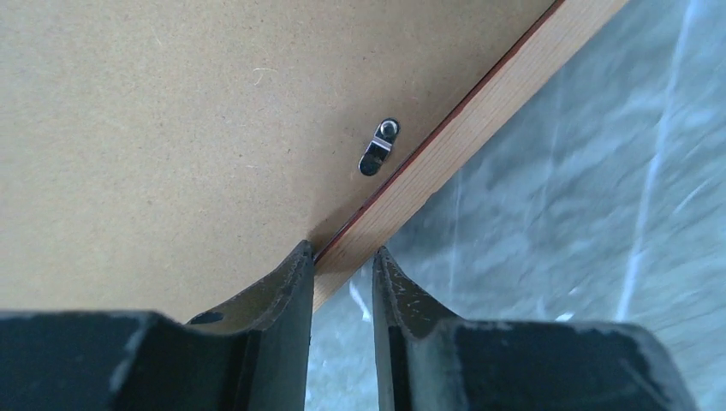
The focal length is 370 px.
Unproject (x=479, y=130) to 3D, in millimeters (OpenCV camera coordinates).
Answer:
(41, -27, 127)

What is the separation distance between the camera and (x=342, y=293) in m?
0.13

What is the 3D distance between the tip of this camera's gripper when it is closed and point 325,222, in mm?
16

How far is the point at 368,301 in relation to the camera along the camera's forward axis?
0.288ft

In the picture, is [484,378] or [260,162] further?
[260,162]

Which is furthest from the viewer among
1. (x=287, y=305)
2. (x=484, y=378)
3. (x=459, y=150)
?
(x=459, y=150)

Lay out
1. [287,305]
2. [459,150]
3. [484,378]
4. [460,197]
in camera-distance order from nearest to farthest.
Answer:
[484,378], [287,305], [459,150], [460,197]

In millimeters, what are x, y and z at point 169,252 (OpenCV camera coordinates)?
(-87, 20, 165)

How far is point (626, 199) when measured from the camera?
15.0 cm

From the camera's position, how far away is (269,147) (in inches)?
5.73

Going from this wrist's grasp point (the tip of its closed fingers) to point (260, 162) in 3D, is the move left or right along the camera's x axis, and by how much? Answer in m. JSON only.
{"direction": "left", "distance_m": 0.034}

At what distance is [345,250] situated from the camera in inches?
5.80

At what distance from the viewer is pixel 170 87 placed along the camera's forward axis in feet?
0.45

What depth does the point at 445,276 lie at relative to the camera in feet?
0.55

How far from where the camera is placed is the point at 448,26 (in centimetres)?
12.6

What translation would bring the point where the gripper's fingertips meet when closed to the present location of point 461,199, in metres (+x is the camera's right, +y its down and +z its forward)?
(0.047, -0.021, 0.005)

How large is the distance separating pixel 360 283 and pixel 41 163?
0.15 meters

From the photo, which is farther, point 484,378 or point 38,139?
point 38,139

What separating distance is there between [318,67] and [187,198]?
0.08 m

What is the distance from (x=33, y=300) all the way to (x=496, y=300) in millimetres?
223

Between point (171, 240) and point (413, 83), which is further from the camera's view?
point (171, 240)

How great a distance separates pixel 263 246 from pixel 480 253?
0.10 m

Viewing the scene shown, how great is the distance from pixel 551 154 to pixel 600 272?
0.06 meters

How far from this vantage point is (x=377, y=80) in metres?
0.13

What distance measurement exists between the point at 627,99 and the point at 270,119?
13.5cm

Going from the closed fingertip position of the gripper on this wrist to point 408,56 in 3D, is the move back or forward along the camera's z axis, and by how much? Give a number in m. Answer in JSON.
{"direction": "back", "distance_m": 0.019}

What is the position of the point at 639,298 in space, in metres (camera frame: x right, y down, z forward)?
(0.127, 0.041, 0.167)
